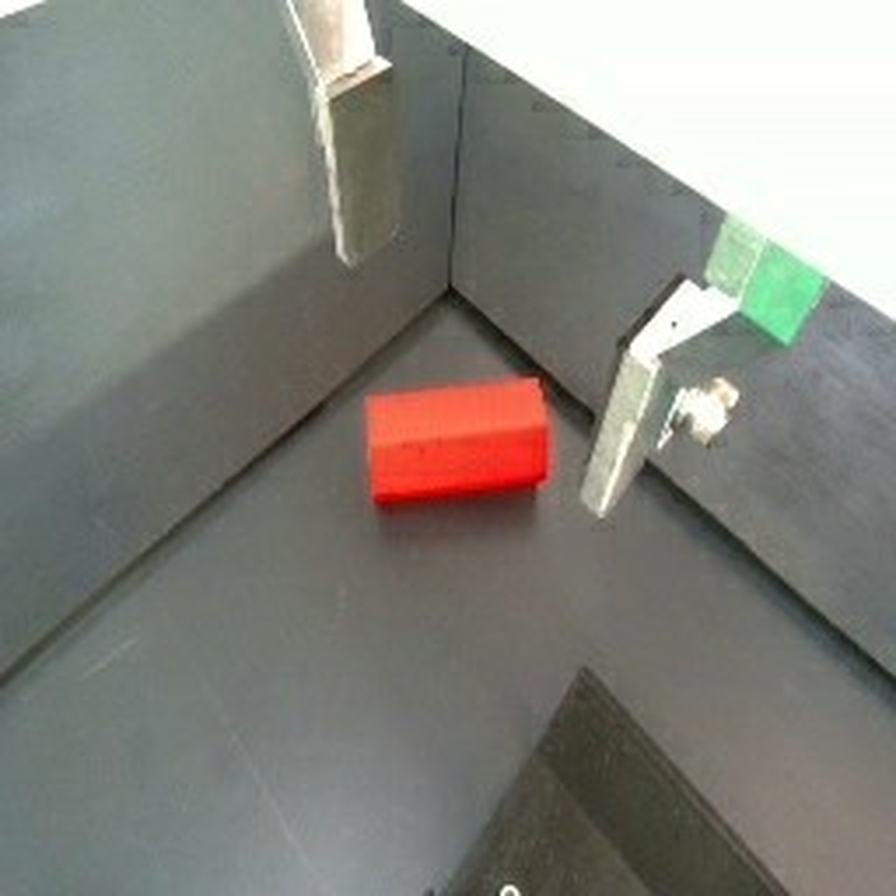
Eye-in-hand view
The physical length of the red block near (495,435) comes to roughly 98 mm.
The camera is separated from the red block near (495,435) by 303 mm.
